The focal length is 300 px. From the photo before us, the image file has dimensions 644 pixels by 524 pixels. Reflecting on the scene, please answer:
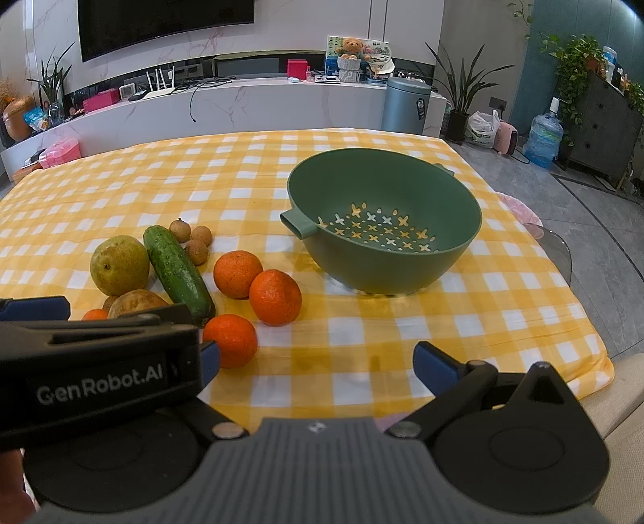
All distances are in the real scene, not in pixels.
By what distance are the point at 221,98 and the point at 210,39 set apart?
1.498 ft

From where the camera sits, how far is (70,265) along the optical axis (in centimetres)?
28.8

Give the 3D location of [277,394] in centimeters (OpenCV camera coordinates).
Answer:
(-2.9, 9.2, 21.1)

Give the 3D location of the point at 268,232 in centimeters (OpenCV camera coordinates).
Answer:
(-5.6, -4.4, 33.8)

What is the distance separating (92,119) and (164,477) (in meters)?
2.128

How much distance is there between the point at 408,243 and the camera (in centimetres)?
34.2

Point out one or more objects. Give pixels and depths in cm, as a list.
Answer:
- yellow checked tablecloth [241,177]: 43.1 cm
- green colander [402,267]: 22.2 cm

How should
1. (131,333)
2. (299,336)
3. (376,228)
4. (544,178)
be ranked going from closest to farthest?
(131,333)
(299,336)
(376,228)
(544,178)

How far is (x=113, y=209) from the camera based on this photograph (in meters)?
0.373

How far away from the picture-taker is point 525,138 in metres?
1.842

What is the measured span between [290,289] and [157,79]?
1947 mm

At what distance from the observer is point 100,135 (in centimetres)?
140.5

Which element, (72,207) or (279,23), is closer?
(72,207)

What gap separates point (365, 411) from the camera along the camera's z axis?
20.4cm

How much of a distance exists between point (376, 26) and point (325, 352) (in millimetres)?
1964

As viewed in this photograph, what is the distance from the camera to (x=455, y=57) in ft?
4.884

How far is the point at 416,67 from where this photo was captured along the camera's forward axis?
1.570 m

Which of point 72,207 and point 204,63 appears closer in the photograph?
point 72,207
